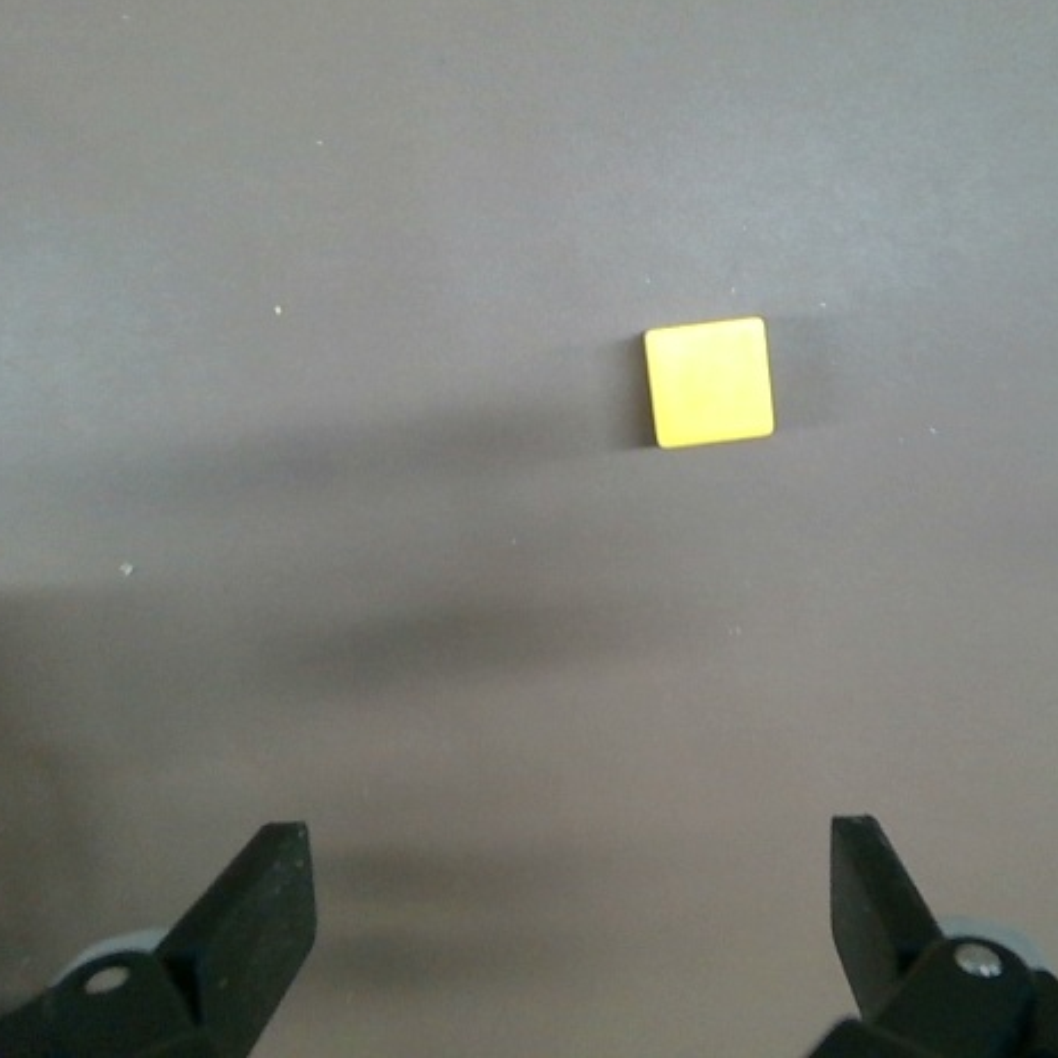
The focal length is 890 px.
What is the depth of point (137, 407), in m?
0.418
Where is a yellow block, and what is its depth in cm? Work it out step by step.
Position in the image: (707, 368)
Edge pixels: (650, 389), (770, 376)
Size in pixels = √((770 - 650)² + (389 - 376)²) = 121 px
Real size ≈ 5.0 cm
Depth = focal length · real size / size in pixels = 890 · 5.0 / 121 = 36.8 cm
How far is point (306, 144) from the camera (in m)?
0.395
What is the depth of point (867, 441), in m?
0.415
